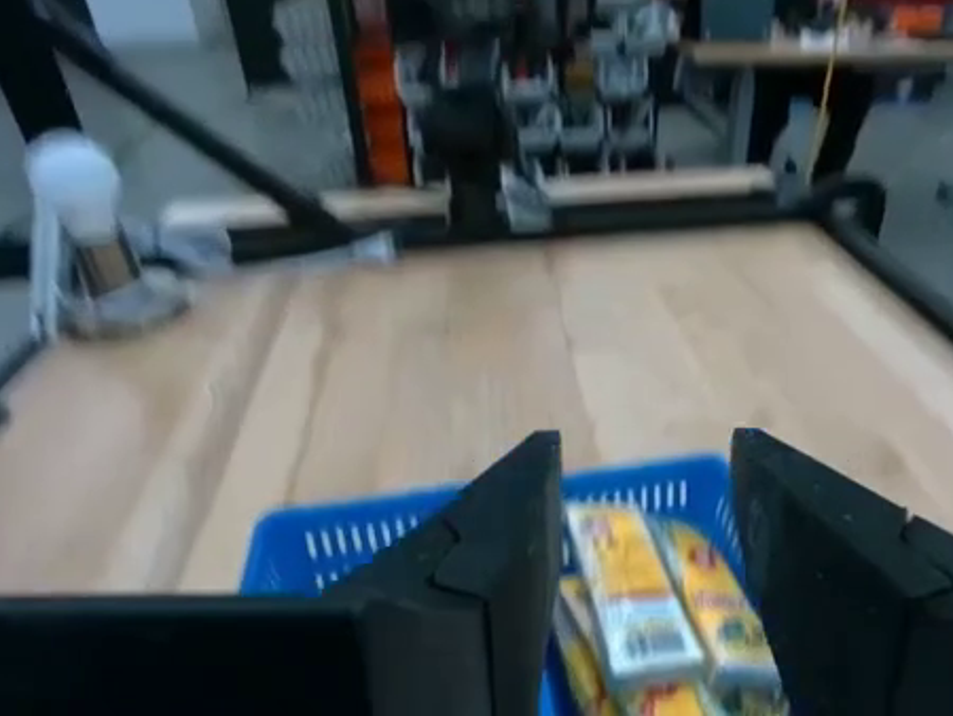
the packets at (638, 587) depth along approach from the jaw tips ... 140 millimeters
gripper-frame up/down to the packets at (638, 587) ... 147 millimeters down
